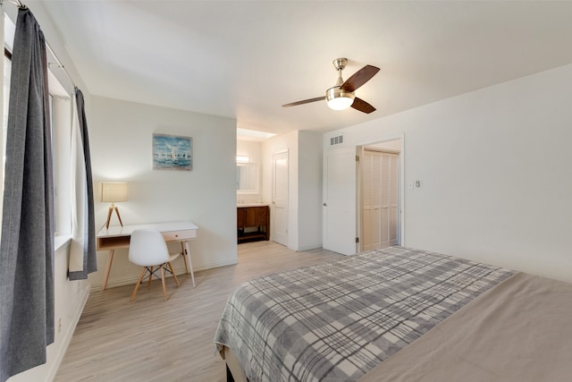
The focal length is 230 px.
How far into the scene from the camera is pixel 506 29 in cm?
164

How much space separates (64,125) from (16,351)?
1.86 m

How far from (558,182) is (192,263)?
4.36 meters

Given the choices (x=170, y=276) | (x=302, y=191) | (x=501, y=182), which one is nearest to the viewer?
(x=501, y=182)

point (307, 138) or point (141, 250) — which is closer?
point (141, 250)

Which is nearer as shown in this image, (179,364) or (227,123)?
(179,364)

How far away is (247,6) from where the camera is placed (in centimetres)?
147

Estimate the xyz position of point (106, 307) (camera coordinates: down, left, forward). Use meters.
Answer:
(1.25, 1.93, 2.50)

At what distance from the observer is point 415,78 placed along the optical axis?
239 centimetres

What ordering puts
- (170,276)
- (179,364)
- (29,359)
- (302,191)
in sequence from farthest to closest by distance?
(302,191) > (170,276) > (179,364) > (29,359)

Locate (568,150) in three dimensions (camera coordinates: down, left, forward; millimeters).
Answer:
(-368, -2590, 2123)

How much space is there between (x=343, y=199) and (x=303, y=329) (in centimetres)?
356

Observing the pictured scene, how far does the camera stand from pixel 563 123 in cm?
215

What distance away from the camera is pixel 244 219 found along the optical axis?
17.2ft

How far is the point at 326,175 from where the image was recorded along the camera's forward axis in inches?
188

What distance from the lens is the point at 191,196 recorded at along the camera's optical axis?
11.6ft

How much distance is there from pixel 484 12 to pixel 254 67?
1.73 metres

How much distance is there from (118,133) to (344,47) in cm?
296

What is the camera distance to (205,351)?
6.12 feet

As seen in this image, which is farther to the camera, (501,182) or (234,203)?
(234,203)

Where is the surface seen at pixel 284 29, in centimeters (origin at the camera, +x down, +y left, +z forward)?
(-117, 1, 168)

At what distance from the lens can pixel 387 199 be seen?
478 centimetres

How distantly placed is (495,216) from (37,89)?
393 cm
